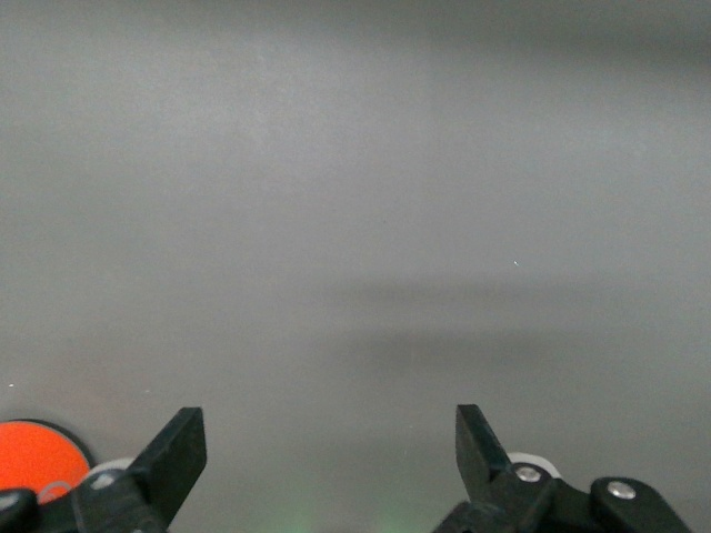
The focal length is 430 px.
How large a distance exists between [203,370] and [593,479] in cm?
62.2

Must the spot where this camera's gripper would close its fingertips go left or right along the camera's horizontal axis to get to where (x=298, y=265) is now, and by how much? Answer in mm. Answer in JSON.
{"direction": "left", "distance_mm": 71}

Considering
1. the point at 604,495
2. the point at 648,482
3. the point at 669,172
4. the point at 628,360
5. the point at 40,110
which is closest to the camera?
the point at 604,495

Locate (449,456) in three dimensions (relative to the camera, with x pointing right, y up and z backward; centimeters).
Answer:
(13.8, -28.3, -65.3)

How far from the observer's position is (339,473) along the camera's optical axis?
0.651m

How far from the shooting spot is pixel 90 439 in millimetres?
621

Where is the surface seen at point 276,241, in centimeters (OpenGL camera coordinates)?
(-11.0, 3.9, -57.2)

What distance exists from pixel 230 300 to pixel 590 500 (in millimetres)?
537

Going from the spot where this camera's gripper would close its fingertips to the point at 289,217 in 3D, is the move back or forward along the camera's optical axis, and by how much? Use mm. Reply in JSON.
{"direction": "forward", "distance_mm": 402}

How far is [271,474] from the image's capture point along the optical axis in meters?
0.647

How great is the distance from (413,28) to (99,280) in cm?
52.1

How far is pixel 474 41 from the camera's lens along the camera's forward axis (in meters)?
0.532

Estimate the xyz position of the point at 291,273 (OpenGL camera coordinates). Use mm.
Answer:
(-91, -3, -582)

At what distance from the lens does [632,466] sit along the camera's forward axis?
2.202ft

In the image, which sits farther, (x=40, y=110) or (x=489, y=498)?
(x=40, y=110)

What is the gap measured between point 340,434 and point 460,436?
526 millimetres

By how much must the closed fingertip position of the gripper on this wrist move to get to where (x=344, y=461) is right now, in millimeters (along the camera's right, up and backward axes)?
(-11, -225, -483)

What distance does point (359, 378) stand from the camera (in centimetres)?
61.8

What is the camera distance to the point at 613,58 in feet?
1.782

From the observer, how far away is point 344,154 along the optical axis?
55.2 cm

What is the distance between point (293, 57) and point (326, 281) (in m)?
0.286

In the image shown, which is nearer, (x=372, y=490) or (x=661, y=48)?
(x=661, y=48)

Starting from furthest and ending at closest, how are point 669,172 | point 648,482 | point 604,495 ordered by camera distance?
point 648,482
point 669,172
point 604,495

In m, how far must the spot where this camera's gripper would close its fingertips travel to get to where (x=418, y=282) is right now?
0.440

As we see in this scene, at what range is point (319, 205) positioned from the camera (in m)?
0.564

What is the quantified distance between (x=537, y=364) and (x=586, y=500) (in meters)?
0.570

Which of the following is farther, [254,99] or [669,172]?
[669,172]
